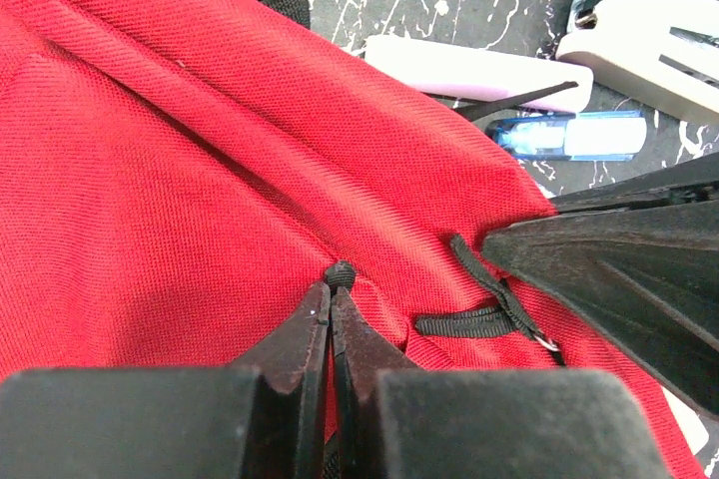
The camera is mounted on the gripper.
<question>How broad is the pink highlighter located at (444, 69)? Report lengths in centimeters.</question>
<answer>Maybe 2.4 cm.</answer>
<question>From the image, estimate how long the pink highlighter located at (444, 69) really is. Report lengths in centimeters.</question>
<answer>Looks like 11.7 cm.</answer>
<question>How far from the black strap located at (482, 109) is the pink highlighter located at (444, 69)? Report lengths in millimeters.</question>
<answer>It comes to 29 mm.</answer>
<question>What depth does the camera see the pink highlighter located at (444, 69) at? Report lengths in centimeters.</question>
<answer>That's 20.9 cm.</answer>
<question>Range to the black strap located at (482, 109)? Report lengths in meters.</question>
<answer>0.220 m.</answer>
